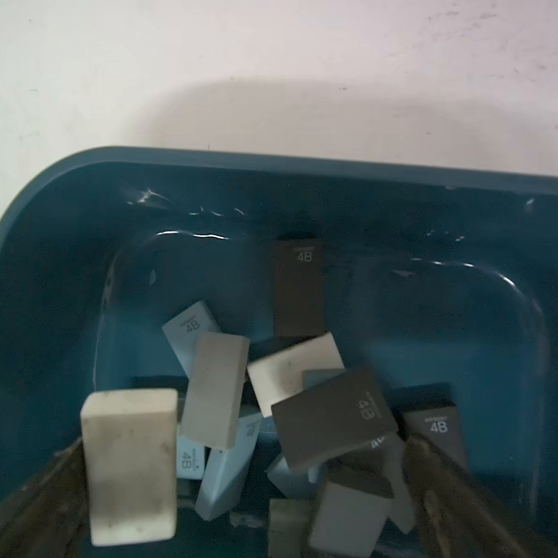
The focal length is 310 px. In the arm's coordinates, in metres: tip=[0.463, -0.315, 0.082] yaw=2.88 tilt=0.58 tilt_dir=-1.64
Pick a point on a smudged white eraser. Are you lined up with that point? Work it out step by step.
Smudged white eraser: at (130, 466)
Going straight down, the gripper lands at: (266, 397)
Offset right in the picture ≈ -0.030 m
Offset up in the picture ≈ 0.001 m
Picture right, in the arm's axes = (cos(yaw), sin(yaw)) = (cos(2.88), sin(2.88)) = (-0.966, 0.259)
Picture up, in the arm's axes = (-sin(yaw), cos(yaw)) = (-0.259, -0.966)
Move = offset right × picture right + offset up × picture up = -0.030 × (-0.966, 0.259) + 0.001 × (-0.259, -0.966) = (0.029, -0.009) m
New position = tip + move = (0.463, -0.315) + (0.029, -0.009) = (0.492, -0.324) m
Distance to move = √(0.029² + (-0.009)²) = 0.030 m
Lined up (within 0.02 m)? 0.030 ≥ 0.02, so no
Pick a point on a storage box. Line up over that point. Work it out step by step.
Storage box: at (40, 202)
Going straight down, the gripper lands at: (266, 397)
Offset right in the picture ≈ -0.080 m
Offset up in the picture ≈ 0.078 m
Picture right, in the arm's axes = (cos(yaw), sin(yaw)) = (cos(2.88), sin(2.88)) = (-0.966, 0.259)
Picture up, in the arm's axes = (-sin(yaw), cos(yaw)) = (-0.259, -0.966)
Move = offset right × picture right + offset up × picture up = -0.080 × (-0.966, 0.259) + 0.078 × (-0.259, -0.966) = (0.057, -0.096) m
New position = tip + move = (0.463, -0.315) + (0.057, -0.096) = (0.520, -0.411) m
Distance to move = √(0.057² + (-0.096)²) = 0.112 m
Lined up before moving (within 0.02 m)? 0.112 ≥ 0.02, so no
